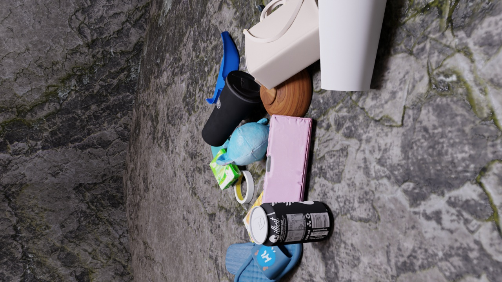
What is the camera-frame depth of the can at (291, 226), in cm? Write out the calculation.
Edge pixels: (249, 224), (333, 219)
Actual span parallel to the image plane ≈ 16.4 cm
Span in the image = √((333 − 249)² + (224 − 219)²) = 84 px
Focal length ≈ 360 px
Depth = focal length × actual span ÷ span in the image = 360 × 16.4 ÷ 84 = 70.3 cm
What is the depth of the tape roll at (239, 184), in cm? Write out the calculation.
Edge pixels: (244, 170), (244, 204)
Actual span parallel to the image plane ≈ 9.7 cm
Span in the image = 204 − 170 = 34 px
Depth = focal length × actual span ÷ span in the image = 360 × 9.7 ÷ 34 = 102.7 cm
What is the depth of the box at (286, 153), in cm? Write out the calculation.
Edge pixels: (291, 116), (283, 201)
Actual span parallel to the image plane ≈ 18.6 cm
Span in the image = √((291 − 283)² + (201 − 116)²) = 85 px
Depth = focal length × actual span ÷ span in the image = 360 × 18.6 ÷ 85 = 78.8 cm
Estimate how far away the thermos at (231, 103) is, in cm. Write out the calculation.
Edge pixels: (249, 74), (216, 146)
Actual span parallel to the image plane ≈ 21.0 cm
Span in the image = √((249 − 216)² + (146 − 74)²) = 79 px
Depth = focal length × actual span ÷ span in the image = 360 × 21.0 ÷ 79 = 95.7 cm
